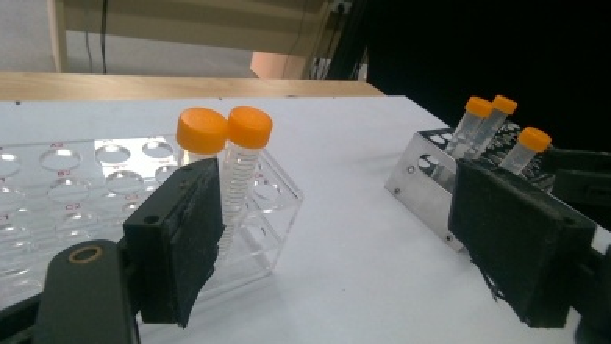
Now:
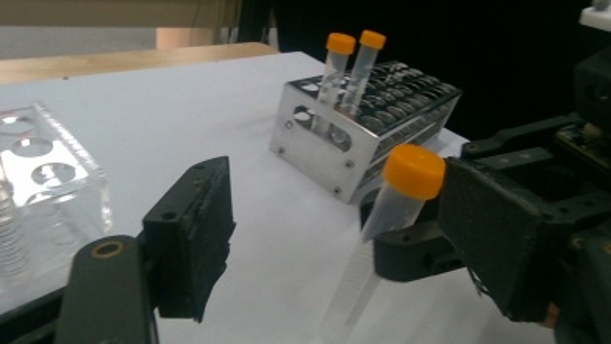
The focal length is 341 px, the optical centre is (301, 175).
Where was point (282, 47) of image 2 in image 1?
[370, 83]
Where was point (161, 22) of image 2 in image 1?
[262, 47]
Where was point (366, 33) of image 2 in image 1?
[499, 98]
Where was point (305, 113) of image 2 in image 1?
[424, 160]
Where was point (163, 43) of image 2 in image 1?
[258, 66]
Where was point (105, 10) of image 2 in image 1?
[219, 33]
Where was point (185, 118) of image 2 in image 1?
[312, 147]
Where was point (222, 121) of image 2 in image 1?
[343, 154]
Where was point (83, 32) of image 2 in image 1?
[192, 47]
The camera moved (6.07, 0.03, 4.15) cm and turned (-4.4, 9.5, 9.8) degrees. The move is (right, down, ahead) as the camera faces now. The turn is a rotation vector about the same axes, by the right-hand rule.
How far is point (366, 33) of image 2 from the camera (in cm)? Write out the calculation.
Same point in image 1: (499, 98)
Lens distortion: small
Corrected for the turn = (499, 98) rotated by (4.4, -9.5, -9.8) degrees = (416, 50)
Disparity in x = 416 - 366 = 50 px
Pixels from centre = 416 - 301 = 115 px
Depth = (focal length * move right - pixels from centre * move ahead) / disparity = (341 * 6.07 - 115 * 4.15) / 50 = (2069.87 - 477.25) / 50 = 1592.62 / 50 = 31.9 cm
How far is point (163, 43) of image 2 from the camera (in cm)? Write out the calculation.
Same point in image 1: (258, 66)
Lens distortion: small
Corrected for the turn = (258, 66) rotated by (4.4, -9.5, -9.8) degrees = (175, 46)
Disparity in x = 175 - 163 = 12 px
Pixels from centre = 175 - 301 = -126 px
Depth = (focal length * move right - pixels from centre * move ahead) / disparity = (341 * 6.07 - (-126) * 4.15) / 12 = (2069.87 - (-522.9)) / 12 = 2592.77 / 12 = 216.1 cm
